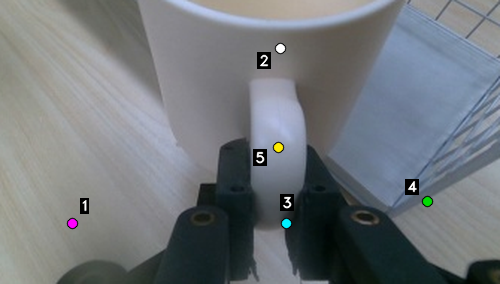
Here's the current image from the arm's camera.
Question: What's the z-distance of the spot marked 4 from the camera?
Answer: From the viewpoint of this photo, the spot marked 4 is 20.2 centimeters away.

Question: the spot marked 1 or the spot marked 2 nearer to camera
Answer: Measured from the camera, the closer of the spot marked 1 and the spot marked 2 is the spot marked 2.

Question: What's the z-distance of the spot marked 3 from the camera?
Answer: In this image, the depth of the spot marked 3 is roughly 8.6 centimeters.

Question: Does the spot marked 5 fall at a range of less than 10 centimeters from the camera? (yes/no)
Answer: Yes

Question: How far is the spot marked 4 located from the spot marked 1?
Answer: The spot marked 4 and the spot marked 1 sit about 21.0 centimeters from each other.

